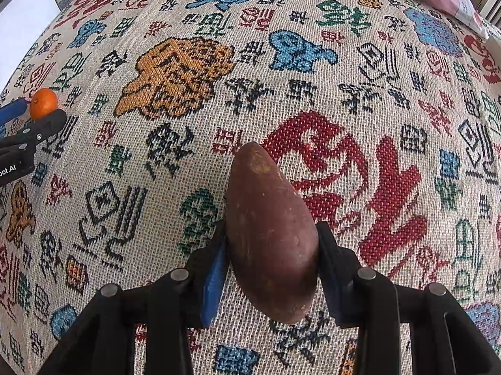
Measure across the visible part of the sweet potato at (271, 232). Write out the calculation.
Real size ≈ 3.8 cm
Opposite edges: (228, 239), (315, 226)
Apparent size = √((315 − 228)² + (239 − 226)²) = 88 px
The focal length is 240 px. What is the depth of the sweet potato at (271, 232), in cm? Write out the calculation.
Depth = focal length × real size / apparent size = 240 × 3.8 / 88 = 10.4 cm
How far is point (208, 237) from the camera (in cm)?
12.7
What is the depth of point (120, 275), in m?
0.113
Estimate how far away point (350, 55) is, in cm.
18.4
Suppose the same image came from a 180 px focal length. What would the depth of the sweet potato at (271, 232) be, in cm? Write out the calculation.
Depth = focal length × real size / apparent size = 180 × 3.8 / 88 = 7.8 cm
